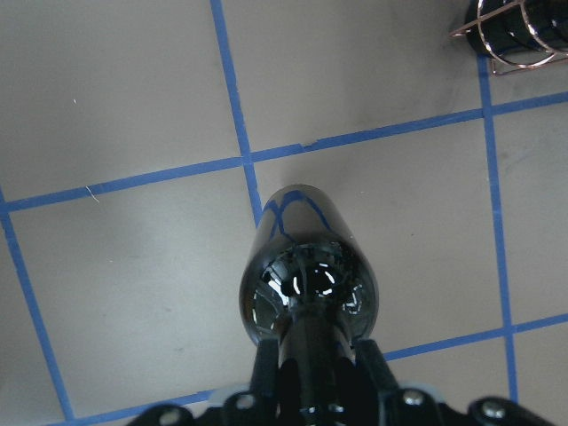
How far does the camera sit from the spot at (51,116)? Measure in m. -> Approximately 0.384 m.
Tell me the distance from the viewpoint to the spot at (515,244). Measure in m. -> It's roughly 0.437 m from the lens.
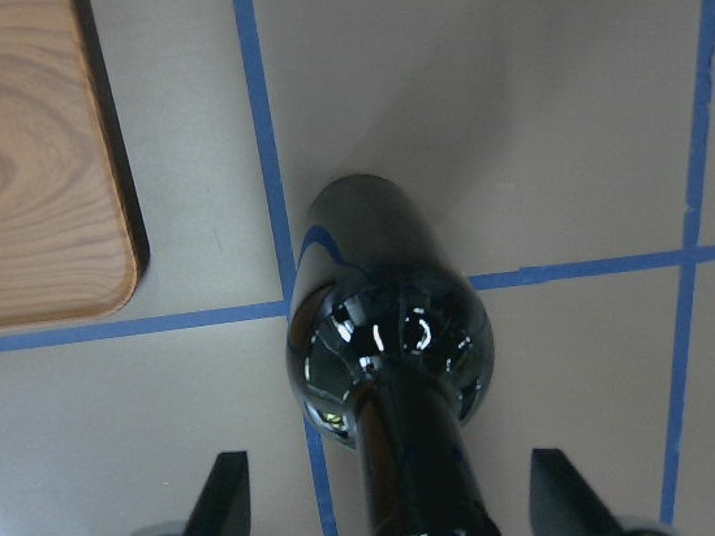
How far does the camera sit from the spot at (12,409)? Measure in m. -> Approximately 0.381 m.
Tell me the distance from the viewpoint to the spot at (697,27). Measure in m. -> It's roughly 0.322 m from the lens.
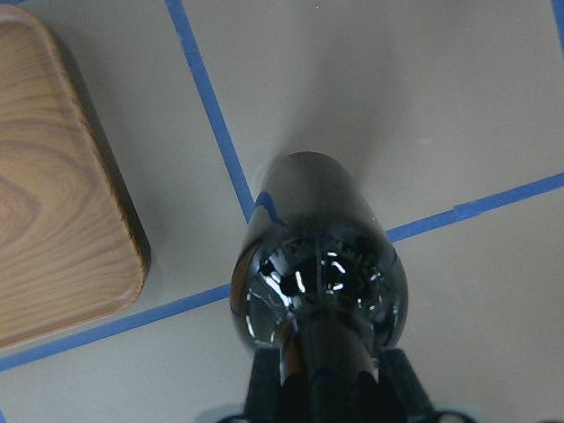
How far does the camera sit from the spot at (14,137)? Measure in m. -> Approximately 0.362 m.
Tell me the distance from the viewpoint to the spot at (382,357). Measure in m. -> It's roughly 0.156 m from the lens.
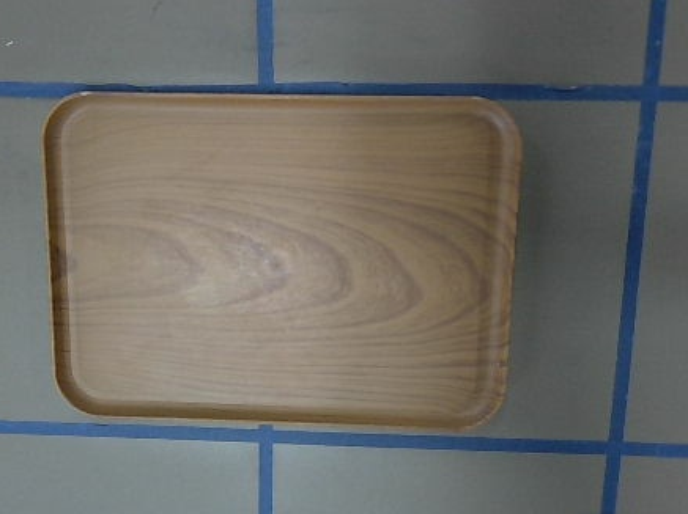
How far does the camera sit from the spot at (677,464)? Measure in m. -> Approximately 0.519 m.
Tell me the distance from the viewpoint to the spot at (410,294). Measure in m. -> It's roughly 0.494 m from the lens.
